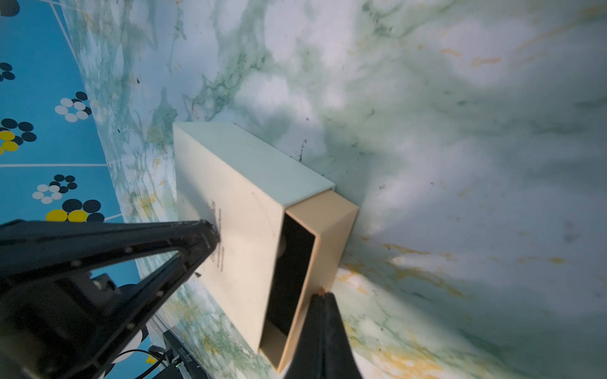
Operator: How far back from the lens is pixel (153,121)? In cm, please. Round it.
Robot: About 24 cm from the camera.
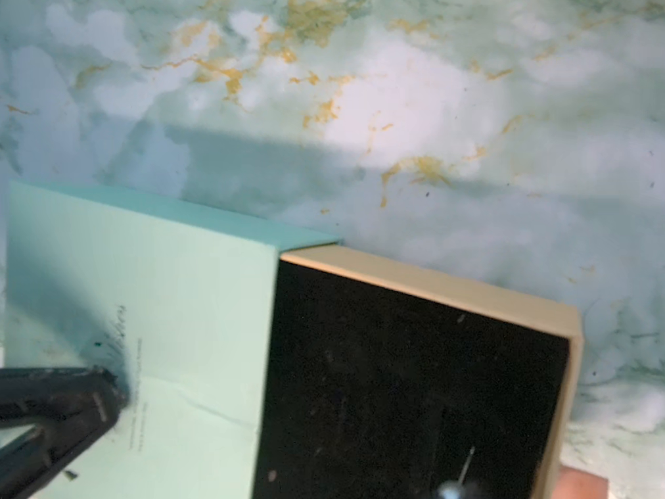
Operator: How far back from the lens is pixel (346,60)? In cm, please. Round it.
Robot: About 14 cm from the camera.
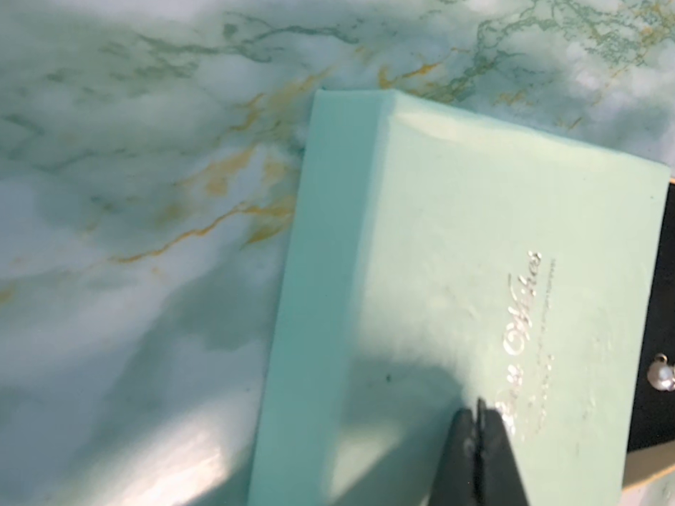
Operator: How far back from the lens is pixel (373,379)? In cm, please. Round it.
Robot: About 9 cm from the camera.
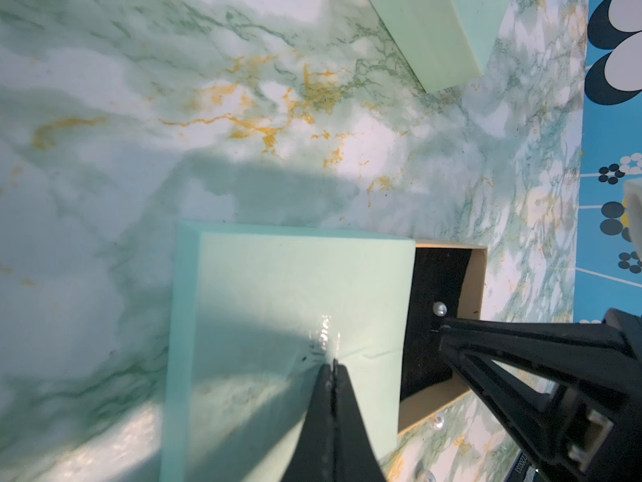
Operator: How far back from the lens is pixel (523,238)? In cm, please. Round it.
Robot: About 31 cm from the camera.
